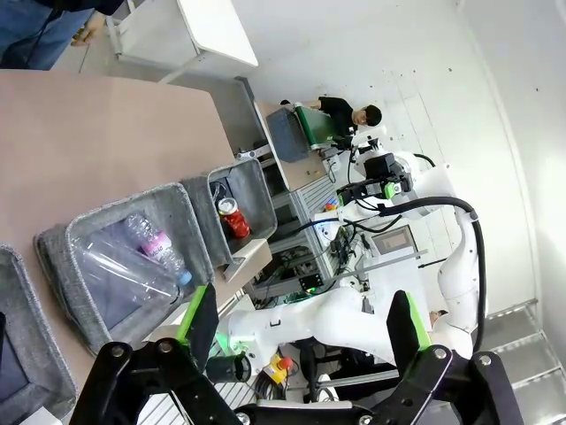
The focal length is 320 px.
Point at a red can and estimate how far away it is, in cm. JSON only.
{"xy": [228, 212], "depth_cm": 79.2}
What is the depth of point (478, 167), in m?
2.63
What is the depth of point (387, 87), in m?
2.66
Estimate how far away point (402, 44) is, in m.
2.46
